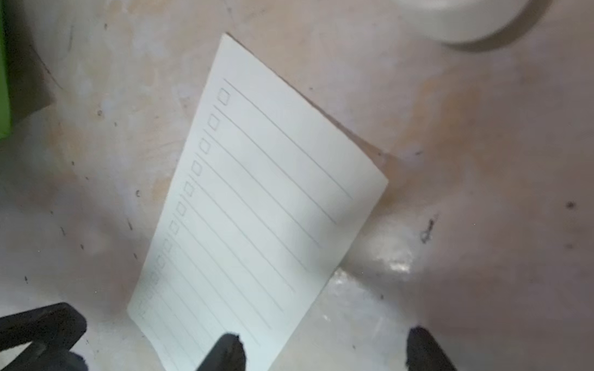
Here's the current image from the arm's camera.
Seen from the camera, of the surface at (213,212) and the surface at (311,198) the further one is the surface at (213,212).
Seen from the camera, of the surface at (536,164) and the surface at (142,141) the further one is the surface at (142,141).
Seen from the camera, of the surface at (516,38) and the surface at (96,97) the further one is the surface at (96,97).
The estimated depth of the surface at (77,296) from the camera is two hundred twenty-four millimetres.
